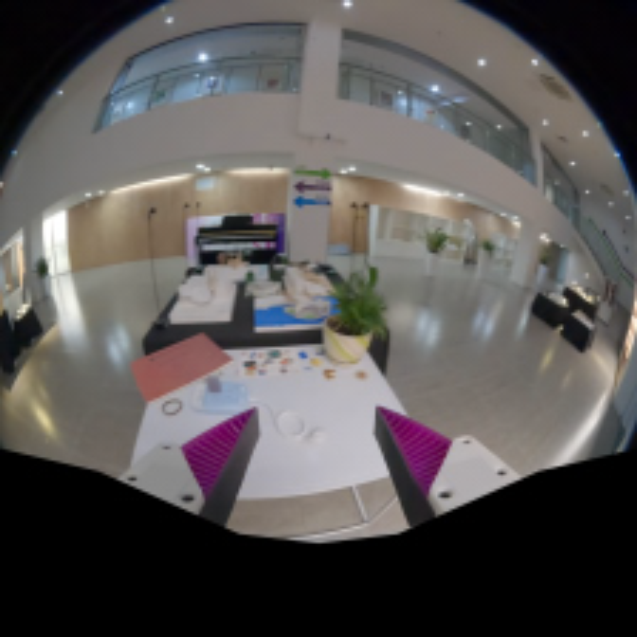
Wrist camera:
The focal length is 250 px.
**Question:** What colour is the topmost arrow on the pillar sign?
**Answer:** Green

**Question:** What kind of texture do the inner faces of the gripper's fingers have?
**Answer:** Parallel ridges

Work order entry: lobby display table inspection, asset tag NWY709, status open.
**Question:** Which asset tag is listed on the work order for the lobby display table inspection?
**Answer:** NWY709

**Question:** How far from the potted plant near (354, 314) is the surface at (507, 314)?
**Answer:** 4.54 m.

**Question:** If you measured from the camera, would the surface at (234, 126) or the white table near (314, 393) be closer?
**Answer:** The white table near (314, 393).

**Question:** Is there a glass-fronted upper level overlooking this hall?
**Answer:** Yes, an upper level with glass railings overlooks the hall.

